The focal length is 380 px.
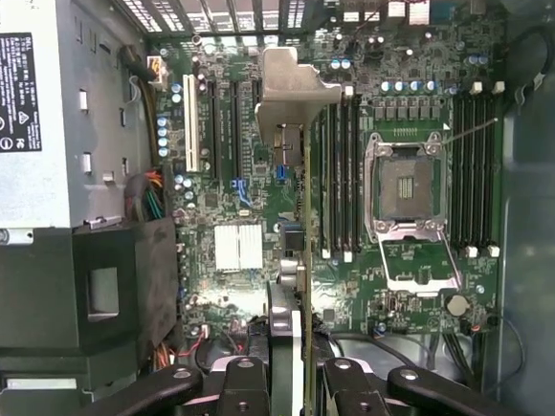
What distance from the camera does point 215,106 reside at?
349 mm

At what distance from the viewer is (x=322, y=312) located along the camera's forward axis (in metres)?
0.36

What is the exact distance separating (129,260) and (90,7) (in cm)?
16.6

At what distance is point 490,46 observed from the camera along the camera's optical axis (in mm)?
350

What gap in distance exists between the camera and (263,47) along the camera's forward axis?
1.142ft

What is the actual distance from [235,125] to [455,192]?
0.21 metres

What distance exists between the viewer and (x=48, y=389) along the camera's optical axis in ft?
0.75

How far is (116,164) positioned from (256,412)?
24.3 centimetres

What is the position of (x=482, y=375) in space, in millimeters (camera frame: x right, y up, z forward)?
(210, -171, 381)

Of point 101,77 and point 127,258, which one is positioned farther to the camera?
point 101,77

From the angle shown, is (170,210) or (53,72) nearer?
(53,72)

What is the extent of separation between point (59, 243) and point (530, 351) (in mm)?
371

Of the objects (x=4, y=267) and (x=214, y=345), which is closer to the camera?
(x=4, y=267)

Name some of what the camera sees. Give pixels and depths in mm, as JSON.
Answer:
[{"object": "black label", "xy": [22, 109], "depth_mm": 206}, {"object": "green motherboard", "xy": [235, 190], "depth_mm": 355}, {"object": "silver square processor socket", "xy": [410, 181], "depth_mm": 355}]

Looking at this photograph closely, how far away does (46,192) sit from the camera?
20.9 cm

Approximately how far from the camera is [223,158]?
13.89 inches

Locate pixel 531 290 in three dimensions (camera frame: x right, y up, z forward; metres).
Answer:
(0.215, -0.070, 0.318)

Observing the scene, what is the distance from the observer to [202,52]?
34.7 centimetres
